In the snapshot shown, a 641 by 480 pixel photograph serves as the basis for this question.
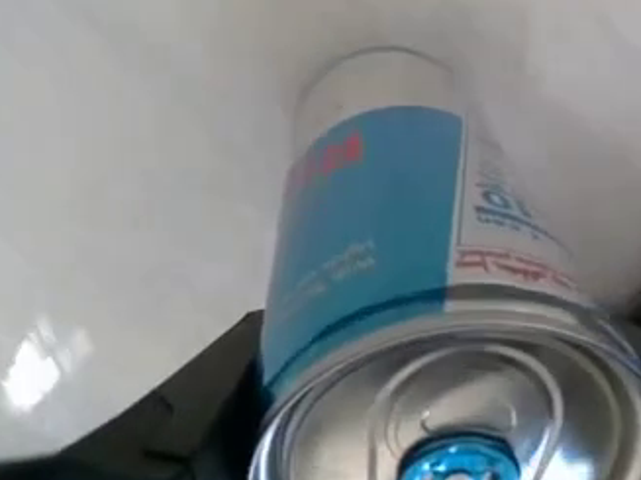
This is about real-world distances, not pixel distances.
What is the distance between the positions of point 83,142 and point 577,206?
0.156m

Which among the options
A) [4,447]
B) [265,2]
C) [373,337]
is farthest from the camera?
[4,447]

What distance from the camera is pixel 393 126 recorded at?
0.366 ft

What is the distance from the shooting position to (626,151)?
0.629ft

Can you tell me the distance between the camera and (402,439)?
0.246ft

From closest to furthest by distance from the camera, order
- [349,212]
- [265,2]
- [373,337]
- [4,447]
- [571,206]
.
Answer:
1. [373,337]
2. [349,212]
3. [265,2]
4. [571,206]
5. [4,447]

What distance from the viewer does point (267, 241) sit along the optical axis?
211 millimetres

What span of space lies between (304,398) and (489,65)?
14.2cm

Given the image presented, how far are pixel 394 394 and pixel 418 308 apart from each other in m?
0.012

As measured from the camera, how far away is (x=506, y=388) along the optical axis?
0.237 feet

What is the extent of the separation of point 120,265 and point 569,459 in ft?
0.564

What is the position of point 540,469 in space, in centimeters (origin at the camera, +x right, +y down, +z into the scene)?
(2.8, 2.9, 7.7)

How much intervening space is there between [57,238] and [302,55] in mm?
100

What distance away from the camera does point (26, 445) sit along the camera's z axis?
0.834 ft

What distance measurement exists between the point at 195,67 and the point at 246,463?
14.4 centimetres

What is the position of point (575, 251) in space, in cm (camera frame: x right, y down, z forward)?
(8.6, 0.4, 20.7)

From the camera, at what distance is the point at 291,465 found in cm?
7.5

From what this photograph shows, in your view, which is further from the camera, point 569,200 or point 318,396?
point 569,200

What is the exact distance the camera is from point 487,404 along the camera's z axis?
2.88 inches

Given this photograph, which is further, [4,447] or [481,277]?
[4,447]

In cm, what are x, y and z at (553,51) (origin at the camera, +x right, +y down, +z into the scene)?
(6.9, -5.6, 18.0)

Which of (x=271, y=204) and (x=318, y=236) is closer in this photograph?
(x=318, y=236)

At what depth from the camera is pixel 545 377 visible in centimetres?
7.2
